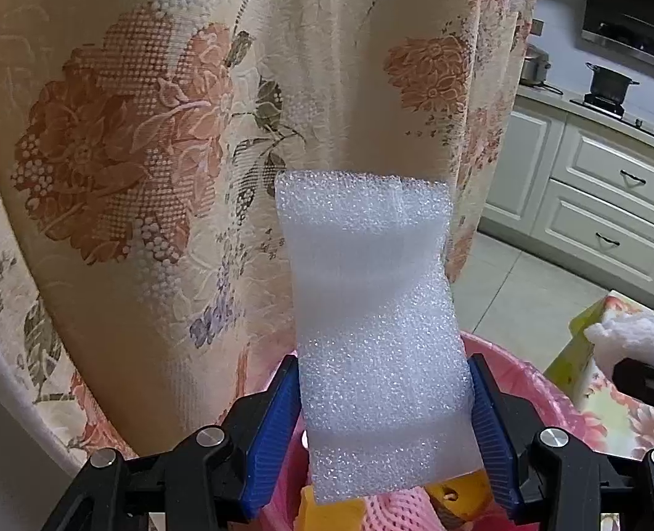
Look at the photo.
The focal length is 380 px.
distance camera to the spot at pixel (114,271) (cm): 13.3
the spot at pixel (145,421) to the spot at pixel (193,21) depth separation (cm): 6.1
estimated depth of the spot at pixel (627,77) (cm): 120.7
